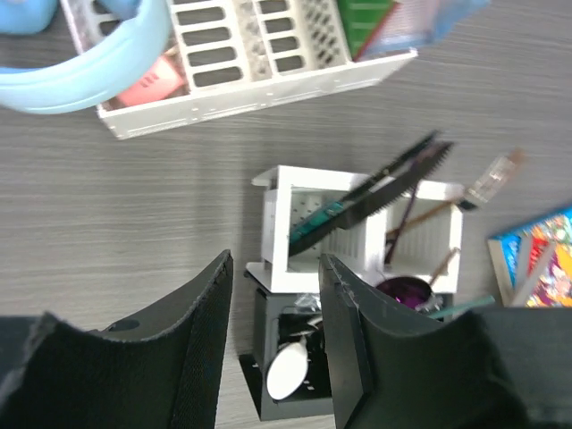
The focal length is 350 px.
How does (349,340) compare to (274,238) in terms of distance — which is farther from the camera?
(274,238)

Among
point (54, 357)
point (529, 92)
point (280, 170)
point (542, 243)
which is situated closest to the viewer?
point (54, 357)

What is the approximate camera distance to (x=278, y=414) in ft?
0.962

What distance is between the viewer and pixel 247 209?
0.417m

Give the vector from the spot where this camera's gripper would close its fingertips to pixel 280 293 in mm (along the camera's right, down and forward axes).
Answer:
(-2, 47, 147)

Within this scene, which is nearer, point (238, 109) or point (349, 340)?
point (349, 340)

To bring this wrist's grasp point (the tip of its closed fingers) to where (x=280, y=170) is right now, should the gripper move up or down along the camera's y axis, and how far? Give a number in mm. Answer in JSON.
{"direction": "up", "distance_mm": 57}

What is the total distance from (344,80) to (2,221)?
15.38 inches

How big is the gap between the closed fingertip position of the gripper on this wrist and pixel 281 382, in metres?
0.191

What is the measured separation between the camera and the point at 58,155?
36.3cm

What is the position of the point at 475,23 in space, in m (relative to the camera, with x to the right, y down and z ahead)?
(0.274, -0.281, 0.505)

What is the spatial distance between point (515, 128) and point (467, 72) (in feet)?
0.377

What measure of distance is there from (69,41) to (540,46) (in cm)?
65.2

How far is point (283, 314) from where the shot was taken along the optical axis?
305 mm

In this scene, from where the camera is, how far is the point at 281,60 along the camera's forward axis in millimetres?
424

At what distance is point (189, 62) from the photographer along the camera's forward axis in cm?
39.4

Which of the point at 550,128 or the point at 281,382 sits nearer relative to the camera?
the point at 281,382

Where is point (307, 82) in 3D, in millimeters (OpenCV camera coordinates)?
(21, -140, 367)

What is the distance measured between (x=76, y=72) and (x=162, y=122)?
11.0cm

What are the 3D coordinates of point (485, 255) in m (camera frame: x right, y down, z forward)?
(0.293, 0.057, 0.512)

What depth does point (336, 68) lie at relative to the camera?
0.354 metres

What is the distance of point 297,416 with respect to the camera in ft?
0.977

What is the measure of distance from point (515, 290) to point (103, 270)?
0.536 metres

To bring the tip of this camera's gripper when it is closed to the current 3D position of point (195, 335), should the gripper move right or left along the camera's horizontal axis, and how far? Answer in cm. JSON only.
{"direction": "left", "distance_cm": 1.7}

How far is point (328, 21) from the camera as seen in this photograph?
1.245 feet

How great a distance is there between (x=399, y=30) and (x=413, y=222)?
0.186 meters

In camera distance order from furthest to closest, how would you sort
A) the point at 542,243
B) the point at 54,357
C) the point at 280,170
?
the point at 542,243 → the point at 280,170 → the point at 54,357
